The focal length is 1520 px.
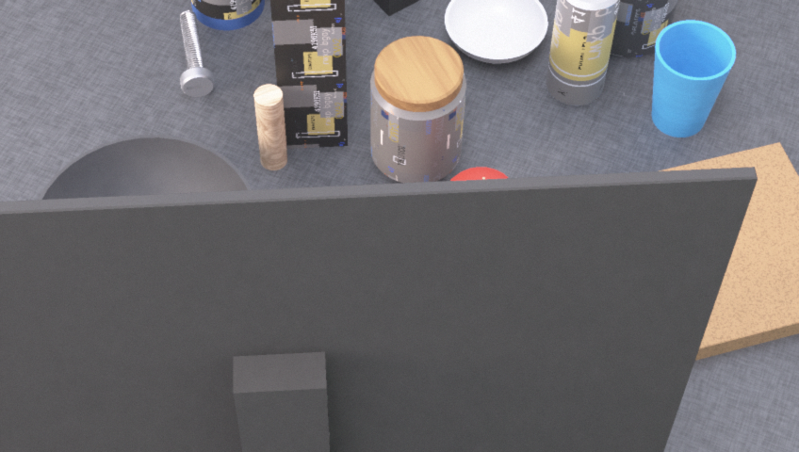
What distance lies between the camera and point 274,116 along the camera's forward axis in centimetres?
128.3

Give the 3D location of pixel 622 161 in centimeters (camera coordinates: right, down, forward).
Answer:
(19.8, -5.7, 135.5)

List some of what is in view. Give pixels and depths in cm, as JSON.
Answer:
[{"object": "bowl", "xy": [496, 28], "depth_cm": 143.9}, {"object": "bolt", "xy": [195, 71], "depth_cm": 136.9}]

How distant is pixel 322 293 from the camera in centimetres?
86.5

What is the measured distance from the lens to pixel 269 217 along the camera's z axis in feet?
2.629

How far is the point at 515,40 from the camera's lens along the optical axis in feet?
4.694

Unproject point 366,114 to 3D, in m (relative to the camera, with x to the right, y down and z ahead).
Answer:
(-0.030, -0.101, 1.382)

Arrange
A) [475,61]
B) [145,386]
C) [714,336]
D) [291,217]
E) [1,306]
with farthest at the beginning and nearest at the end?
1. [475,61]
2. [714,336]
3. [145,386]
4. [1,306]
5. [291,217]

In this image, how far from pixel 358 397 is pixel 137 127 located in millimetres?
494

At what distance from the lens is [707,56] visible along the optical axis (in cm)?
134.9

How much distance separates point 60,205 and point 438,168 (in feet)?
1.883

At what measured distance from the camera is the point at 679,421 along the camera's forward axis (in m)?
1.207

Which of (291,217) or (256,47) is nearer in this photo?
(291,217)

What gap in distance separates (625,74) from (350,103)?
0.841 feet

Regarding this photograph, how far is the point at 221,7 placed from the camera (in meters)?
1.412

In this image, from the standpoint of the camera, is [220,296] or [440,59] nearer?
[220,296]

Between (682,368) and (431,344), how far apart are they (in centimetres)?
16.8

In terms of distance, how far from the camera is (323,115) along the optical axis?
4.338 ft
